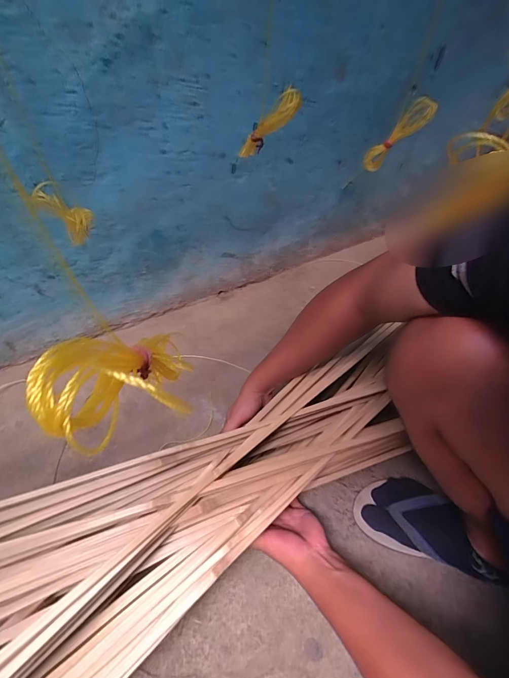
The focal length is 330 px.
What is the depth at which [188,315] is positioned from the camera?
80.6 cm

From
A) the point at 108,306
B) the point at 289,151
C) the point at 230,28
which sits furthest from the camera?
the point at 108,306

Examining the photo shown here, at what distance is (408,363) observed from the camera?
301 mm

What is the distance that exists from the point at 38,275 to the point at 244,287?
1.507 feet

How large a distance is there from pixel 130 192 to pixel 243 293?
0.388 metres

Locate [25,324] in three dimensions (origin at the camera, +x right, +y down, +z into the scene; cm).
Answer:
(-45.3, -2.9, 64.7)

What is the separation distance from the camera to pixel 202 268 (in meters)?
0.767

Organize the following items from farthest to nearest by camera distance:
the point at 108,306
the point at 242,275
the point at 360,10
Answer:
the point at 242,275 → the point at 108,306 → the point at 360,10

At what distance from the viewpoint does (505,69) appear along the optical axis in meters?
0.731

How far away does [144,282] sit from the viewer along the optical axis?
0.709m

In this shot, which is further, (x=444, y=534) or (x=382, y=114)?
(x=382, y=114)

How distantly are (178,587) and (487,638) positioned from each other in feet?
1.555

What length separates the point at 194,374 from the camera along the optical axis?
72.2 cm

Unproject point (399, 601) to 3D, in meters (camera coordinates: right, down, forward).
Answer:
(0.229, 0.415, 0.517)

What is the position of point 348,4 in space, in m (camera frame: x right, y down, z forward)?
(0.138, -0.495, 0.485)

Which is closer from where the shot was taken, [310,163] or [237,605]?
[237,605]

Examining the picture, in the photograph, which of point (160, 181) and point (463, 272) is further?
point (160, 181)

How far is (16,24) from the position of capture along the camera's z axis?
1.142ft

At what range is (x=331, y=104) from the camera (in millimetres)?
604

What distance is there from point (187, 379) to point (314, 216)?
0.502 m

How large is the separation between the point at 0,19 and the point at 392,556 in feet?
2.889

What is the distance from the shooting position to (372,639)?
13.15 inches

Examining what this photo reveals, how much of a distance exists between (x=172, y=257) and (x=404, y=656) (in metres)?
0.689
